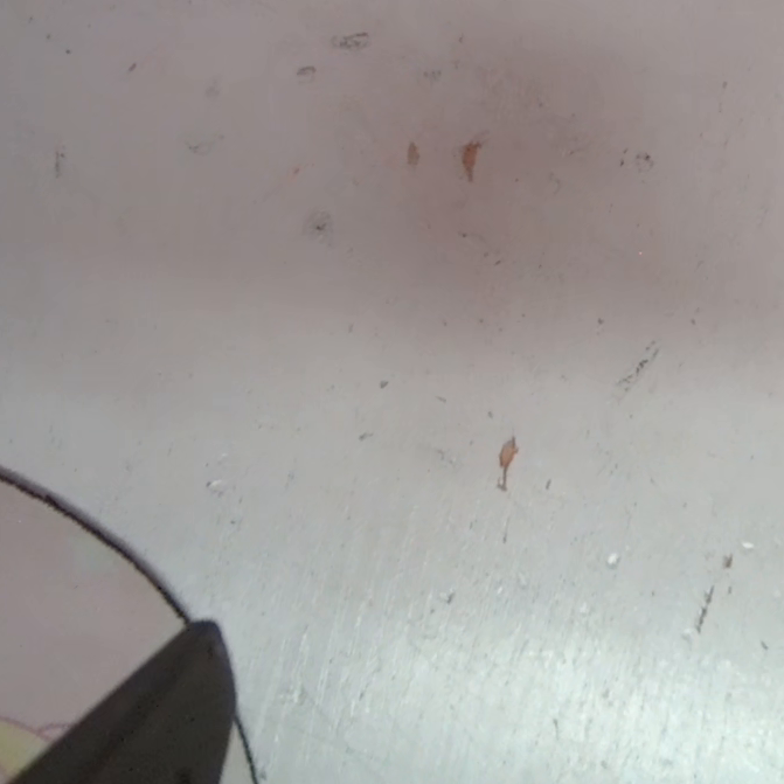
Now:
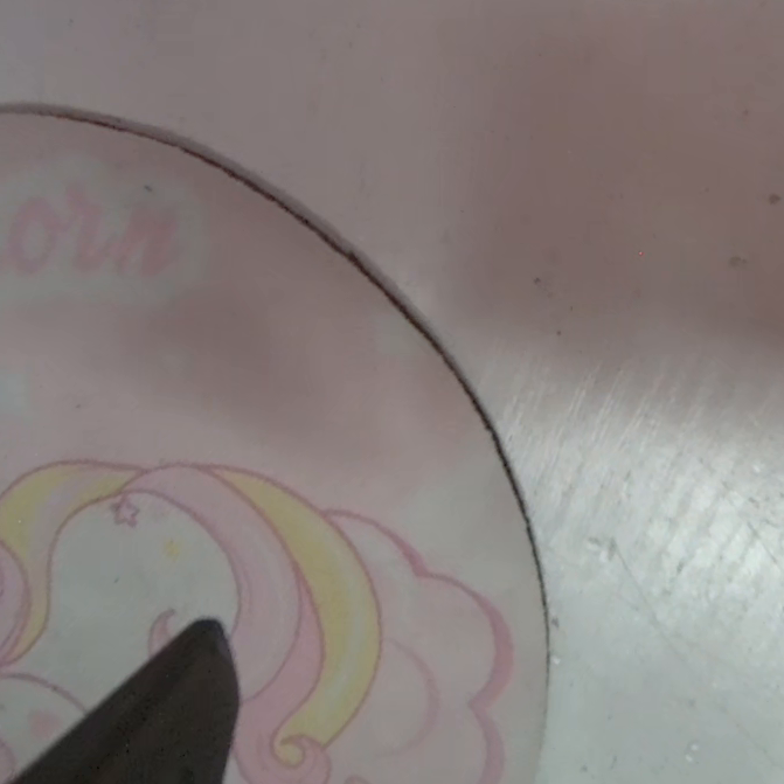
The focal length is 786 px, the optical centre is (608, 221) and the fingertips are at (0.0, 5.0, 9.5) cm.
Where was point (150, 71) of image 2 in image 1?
out of view
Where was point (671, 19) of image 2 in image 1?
[285, 271]
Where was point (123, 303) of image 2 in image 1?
out of view
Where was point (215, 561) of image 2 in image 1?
out of view
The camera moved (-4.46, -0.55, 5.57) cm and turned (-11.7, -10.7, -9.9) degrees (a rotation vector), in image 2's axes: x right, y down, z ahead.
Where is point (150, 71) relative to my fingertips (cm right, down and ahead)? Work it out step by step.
Match in image 1: out of view, so can't triangulate
Depth ≈ 12.7 cm
Right of the camera = (x − centre x) × depth ÷ focal length = (150 − 608) × 12.7 ÷ 786 = -7.4 cm
Down from the camera = (y − centre y) × depth ÷ focal length = (71 − 221) × 12.7 ÷ 786 = -2.4 cm
Offset = (right, down, depth) − fingertips = (-7.4, -2.4, 12.7) − (0.0, 5.0, 9.5) = (-7.4, -7.4, 3.2) cm
Is that point where the fingertips would close? no
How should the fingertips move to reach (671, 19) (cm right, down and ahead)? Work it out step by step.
Match in image 1: (285, 271)
Lens distortion: small
Corrected for the turn = (285, 271) rotated by (11.7, 10.7, 9.9) degrees = (453, 70)
Parallax in x = 453 − 671 = -218 px
Pixels from centre = 453 − 608 = -155 px
Depth = (focal length × move right − pixels from centre × move ahead) ÷ parallax = (786 × (-4.46) − (-155) × 5.57) ÷ (-218) = (-3505.56 − (-863.35)) ÷ (-218) = -2642.21 ÷ (-218) = 12.1 cm
Right of the camera ≈ 1.0 cm
Down from the camera ≈ -2.9 cm
Offset = (right, down, depth) − fingertips = (1.0, -2.9, 12.1) − (0.0, 5.0, 9.5) = (1.0, -7.9, 2.6) cm
Is that point where the fingertips would close? no
